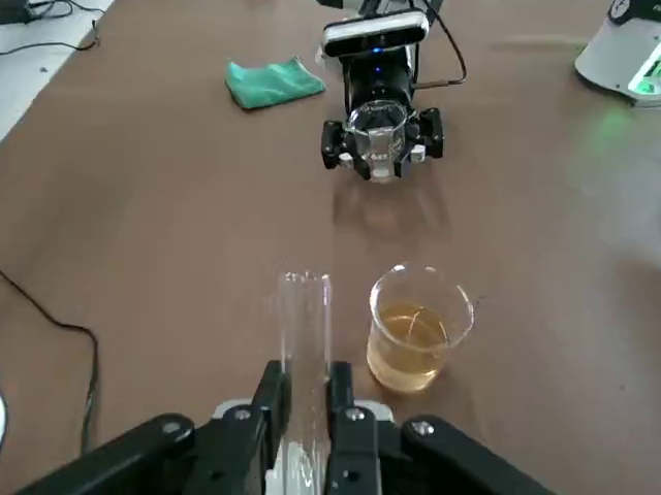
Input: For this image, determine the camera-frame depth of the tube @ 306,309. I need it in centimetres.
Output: 14.4 cm
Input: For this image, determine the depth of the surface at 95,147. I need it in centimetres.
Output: 57.2 cm
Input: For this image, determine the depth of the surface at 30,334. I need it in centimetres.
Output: 39.1 cm
